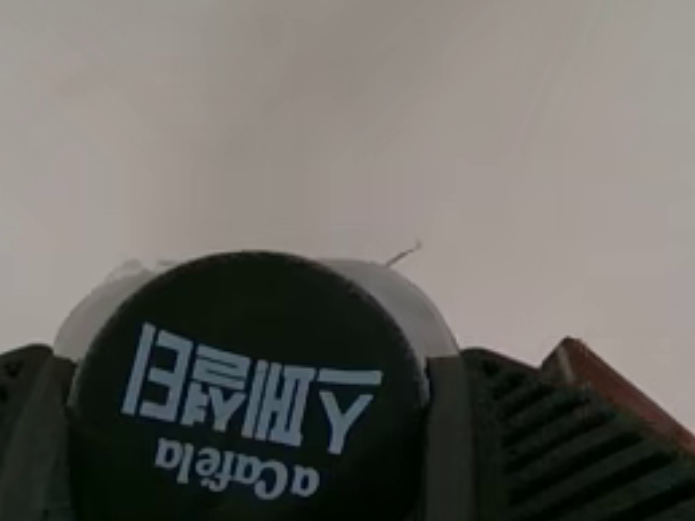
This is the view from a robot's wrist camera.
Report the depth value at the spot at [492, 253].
34.0cm
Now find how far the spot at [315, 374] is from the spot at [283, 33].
26.3cm
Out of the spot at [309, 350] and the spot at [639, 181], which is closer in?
the spot at [309, 350]
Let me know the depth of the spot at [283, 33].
36.1cm
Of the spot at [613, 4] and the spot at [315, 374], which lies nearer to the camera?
the spot at [315, 374]
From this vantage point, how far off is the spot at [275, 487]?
11.0cm
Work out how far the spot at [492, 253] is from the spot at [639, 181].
5.7cm
